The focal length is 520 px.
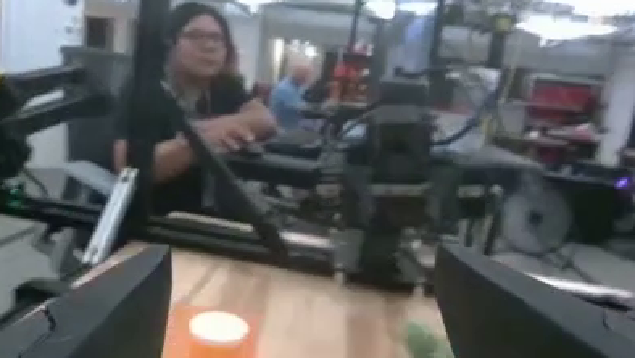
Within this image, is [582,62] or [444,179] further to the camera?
[582,62]

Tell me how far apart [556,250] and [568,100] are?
3.897 ft

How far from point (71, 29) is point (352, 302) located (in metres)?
3.474

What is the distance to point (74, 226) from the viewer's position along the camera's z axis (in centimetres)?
76.7

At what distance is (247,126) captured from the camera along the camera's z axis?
59.30 inches

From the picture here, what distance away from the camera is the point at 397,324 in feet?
2.059

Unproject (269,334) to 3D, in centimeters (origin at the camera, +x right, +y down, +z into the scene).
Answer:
(-5.2, 16.5, 55.0)

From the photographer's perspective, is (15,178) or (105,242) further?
(15,178)

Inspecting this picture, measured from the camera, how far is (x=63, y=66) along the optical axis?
89.9 centimetres

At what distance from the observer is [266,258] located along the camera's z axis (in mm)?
753

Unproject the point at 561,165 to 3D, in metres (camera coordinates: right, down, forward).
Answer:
(1.933, -0.112, 4.423)

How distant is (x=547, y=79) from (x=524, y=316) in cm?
464.5

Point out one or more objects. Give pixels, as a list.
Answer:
- person (197, 107)

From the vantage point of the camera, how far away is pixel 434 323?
0.652 meters

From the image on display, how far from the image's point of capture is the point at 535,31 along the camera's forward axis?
4097mm

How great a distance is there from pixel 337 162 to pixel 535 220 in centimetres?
401.0

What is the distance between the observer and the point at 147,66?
0.712m

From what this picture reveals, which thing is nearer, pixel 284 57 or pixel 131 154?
pixel 131 154
